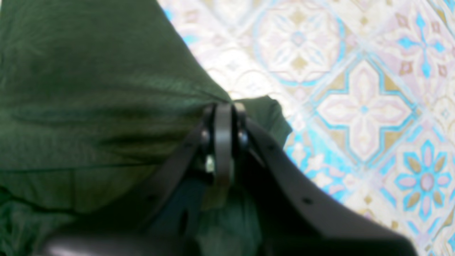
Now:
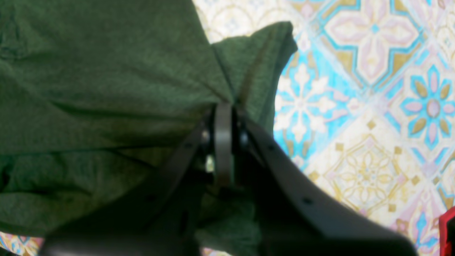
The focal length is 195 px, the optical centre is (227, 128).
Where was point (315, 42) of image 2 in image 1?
[309, 122]
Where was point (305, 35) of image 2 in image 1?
[299, 116]
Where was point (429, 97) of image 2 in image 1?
[422, 172]
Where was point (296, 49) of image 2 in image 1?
[291, 129]
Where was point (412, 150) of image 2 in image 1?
[408, 223]
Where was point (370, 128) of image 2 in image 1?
[367, 203]
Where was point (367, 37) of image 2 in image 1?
[357, 118]
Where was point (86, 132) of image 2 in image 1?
hidden
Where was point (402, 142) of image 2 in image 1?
[398, 216]
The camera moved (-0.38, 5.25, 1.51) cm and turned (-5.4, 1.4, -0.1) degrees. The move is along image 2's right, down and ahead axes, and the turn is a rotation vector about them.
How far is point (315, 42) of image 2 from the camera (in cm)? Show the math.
In image 1: (309, 122)
Lens distortion: small
With the camera's turn undone = (309, 122) rotated by (5.4, -1.4, 0.1) degrees = (304, 104)
Parallax in y = 104 - 42 = 62 px
Pixels from centre = 104 - 128 = -24 px
Depth = (focal length · move down - pixels from centre · move ahead) / parallax = (195 · 5.25 - (-24) · 1.51) / 62 = (1023.75 - (-36.24)) / 62 = 1059.99 / 62 = 17.1 cm
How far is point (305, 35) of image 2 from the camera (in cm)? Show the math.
In image 1: (299, 116)
Lens distortion: small
With the camera's turn undone = (299, 116) rotated by (5.4, -1.4, 0.1) degrees = (294, 98)
Parallax in y = 98 - 35 = 63 px
Pixels from centre = 98 - 128 = -30 px
Depth = (focal length · move down - pixels from centre · move ahead) / parallax = (195 · 5.25 - (-30) · 1.51) / 63 = (1023.75 - (-45.3)) / 63 = 1069.05 / 63 = 17.0 cm
